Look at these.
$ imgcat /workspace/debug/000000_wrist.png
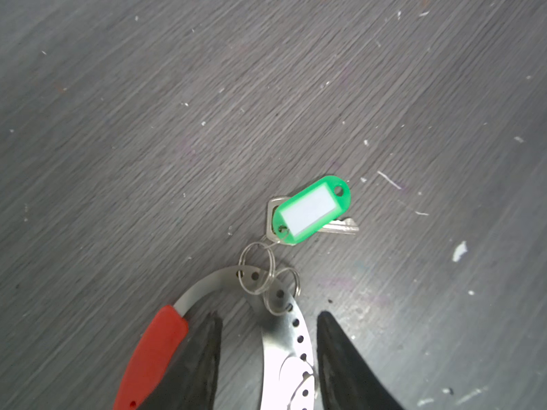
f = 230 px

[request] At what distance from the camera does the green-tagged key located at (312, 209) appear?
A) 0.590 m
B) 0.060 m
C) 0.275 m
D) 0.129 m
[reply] D
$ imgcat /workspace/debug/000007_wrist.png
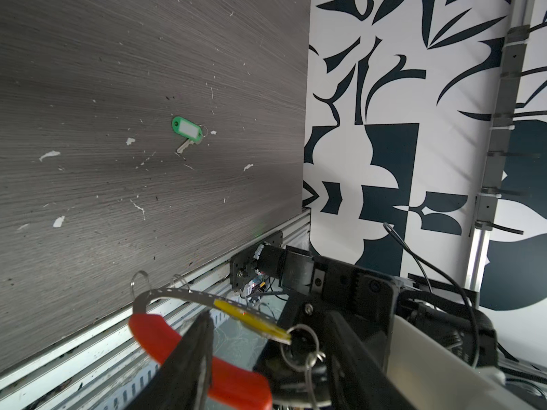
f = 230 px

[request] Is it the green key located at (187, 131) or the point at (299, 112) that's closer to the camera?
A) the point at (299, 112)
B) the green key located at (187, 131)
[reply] B
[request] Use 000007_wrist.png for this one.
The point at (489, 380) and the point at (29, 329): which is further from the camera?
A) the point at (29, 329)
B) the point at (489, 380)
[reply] A
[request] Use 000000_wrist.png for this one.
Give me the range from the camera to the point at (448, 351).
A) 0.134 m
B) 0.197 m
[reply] A
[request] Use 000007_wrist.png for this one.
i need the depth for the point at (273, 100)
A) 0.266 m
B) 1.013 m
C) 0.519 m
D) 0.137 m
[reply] C
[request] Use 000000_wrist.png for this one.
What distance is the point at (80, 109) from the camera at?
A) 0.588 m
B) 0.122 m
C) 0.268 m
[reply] B
